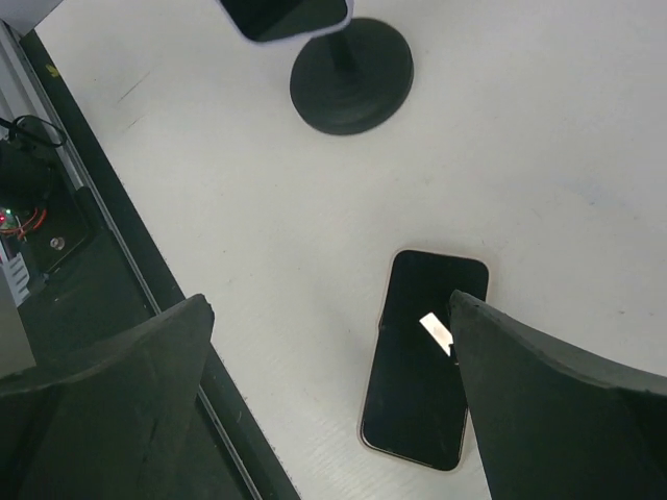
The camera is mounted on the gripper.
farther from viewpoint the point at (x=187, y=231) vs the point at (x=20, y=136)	the point at (x=20, y=136)
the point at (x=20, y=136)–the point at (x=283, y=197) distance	341 mm
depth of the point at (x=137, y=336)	102 mm
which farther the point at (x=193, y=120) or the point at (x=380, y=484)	the point at (x=193, y=120)
